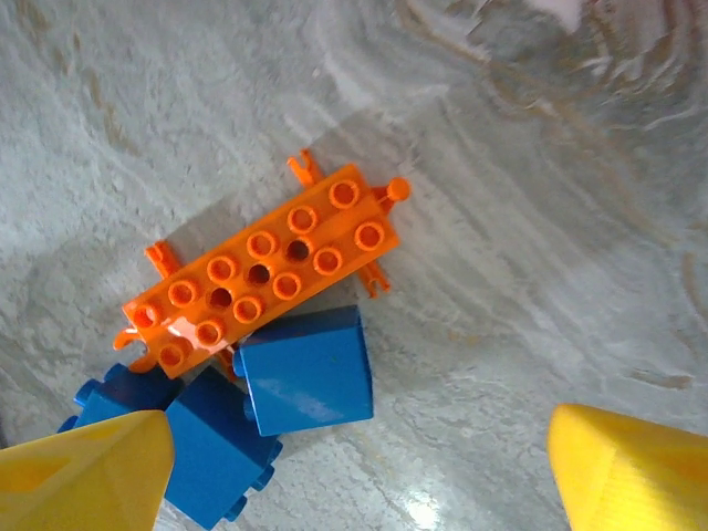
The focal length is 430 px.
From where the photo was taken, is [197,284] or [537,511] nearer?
[197,284]

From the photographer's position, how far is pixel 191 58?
0.514 ft

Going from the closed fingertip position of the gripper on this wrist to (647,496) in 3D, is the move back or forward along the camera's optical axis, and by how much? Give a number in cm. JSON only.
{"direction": "back", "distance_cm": 3.0}

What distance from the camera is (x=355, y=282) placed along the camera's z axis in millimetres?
166

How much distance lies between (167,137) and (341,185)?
0.236 feet

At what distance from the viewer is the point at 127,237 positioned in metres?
0.166

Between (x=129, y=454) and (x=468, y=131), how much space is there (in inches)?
5.60

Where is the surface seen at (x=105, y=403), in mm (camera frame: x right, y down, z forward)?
(-82, 45, 141)

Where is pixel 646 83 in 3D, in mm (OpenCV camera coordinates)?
(105, -66, 154)

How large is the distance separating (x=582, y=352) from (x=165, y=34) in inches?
7.78

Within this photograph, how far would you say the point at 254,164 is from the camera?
161mm

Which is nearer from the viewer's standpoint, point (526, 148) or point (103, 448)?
point (103, 448)

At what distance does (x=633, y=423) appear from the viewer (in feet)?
0.262

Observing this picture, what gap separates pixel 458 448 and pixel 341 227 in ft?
0.338

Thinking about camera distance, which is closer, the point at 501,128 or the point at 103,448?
the point at 103,448

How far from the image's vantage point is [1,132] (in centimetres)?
16.2

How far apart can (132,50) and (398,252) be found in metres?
0.123

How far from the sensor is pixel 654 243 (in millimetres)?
162

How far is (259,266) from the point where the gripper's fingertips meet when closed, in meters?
0.077

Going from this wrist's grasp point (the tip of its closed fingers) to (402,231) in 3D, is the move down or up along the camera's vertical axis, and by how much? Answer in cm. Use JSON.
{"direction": "up", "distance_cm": 4.8}

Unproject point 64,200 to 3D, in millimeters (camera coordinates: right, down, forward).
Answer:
(-112, -25, 165)

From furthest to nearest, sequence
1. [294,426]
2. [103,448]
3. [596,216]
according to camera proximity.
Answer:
1. [596,216]
2. [294,426]
3. [103,448]

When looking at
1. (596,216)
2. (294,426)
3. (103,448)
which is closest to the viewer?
(103,448)

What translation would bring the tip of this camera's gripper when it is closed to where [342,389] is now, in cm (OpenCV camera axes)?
(-0.5, 0.4, 4.5)

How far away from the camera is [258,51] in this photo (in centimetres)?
15.6

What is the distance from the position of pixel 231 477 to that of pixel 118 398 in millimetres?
46

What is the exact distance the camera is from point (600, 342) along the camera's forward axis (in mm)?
167
